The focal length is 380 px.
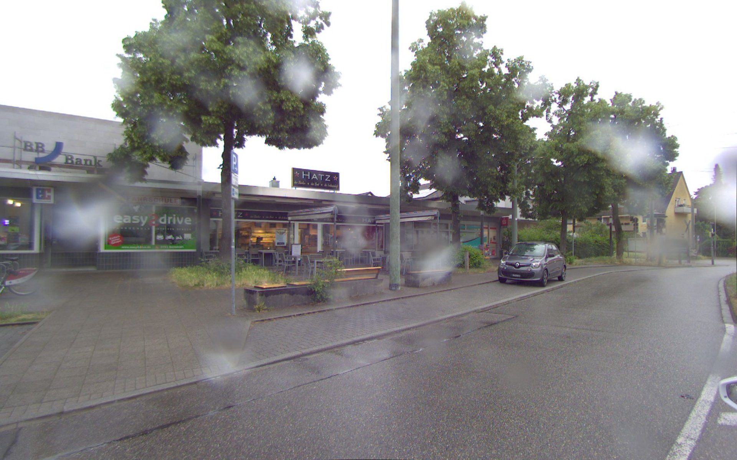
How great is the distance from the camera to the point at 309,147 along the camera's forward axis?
13546 mm

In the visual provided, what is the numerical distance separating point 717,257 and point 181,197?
19.3 metres

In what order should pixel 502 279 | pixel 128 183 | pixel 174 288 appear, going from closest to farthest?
pixel 174 288 < pixel 502 279 < pixel 128 183

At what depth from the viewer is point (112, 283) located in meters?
11.5

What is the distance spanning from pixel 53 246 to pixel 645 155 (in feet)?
116

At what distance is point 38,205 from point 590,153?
27650mm

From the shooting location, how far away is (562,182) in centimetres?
2341

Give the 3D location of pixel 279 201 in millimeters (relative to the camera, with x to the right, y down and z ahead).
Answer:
(-5036, -1646, 20678)

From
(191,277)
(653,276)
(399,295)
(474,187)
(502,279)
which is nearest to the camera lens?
(653,276)

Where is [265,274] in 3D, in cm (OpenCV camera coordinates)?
(-376, 143, 1348)

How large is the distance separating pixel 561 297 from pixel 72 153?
750 inches

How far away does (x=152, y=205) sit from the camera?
20612 millimetres

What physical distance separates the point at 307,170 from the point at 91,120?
377 inches

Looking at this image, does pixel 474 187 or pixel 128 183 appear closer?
pixel 128 183

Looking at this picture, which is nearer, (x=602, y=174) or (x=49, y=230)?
(x=49, y=230)

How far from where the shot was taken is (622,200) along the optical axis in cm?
3041

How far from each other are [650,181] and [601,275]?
574 inches

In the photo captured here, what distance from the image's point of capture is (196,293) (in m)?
9.93

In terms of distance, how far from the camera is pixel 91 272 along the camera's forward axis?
48.2ft

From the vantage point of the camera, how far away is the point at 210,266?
516 inches

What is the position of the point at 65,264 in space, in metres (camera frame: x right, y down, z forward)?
(-13.03, 1.31, 16.10)

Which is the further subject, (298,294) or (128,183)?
(128,183)

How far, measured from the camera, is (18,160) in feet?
46.5
